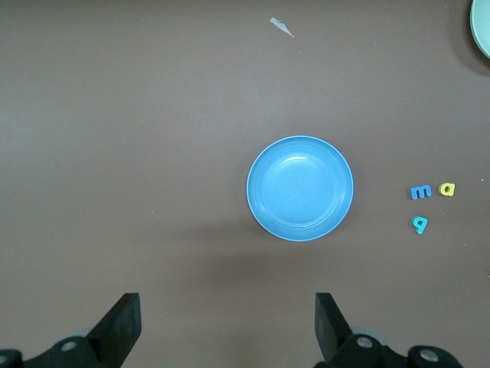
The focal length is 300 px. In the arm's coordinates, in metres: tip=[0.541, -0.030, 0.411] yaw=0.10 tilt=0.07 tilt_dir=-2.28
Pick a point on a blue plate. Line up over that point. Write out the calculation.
Blue plate: pixel (300, 188)
Spot straight below the gripper: (253, 191)
Error right in the image ≈ 0.090 m
Error up in the image ≈ 0.004 m
Image right, in the arm's axes = (cos(yaw), sin(yaw)) = (cos(0.10), sin(0.10)) = (0.995, 0.100)
Image up, in the arm's axes = (-sin(yaw), cos(yaw)) = (-0.100, 0.995)
Move = error right × image right + error up × image up = 0.090 × (0.995, 0.100) + 0.004 × (-0.100, 0.995) = (0.089, 0.013) m
New position = tip + move = (0.541, -0.030) + (0.089, 0.013) = (0.630, -0.017) m
Distance to move = √(0.089² + 0.013²) = 0.090 m
Lined up already (within 0.02 m)? 0.090 ≥ 0.02, so no
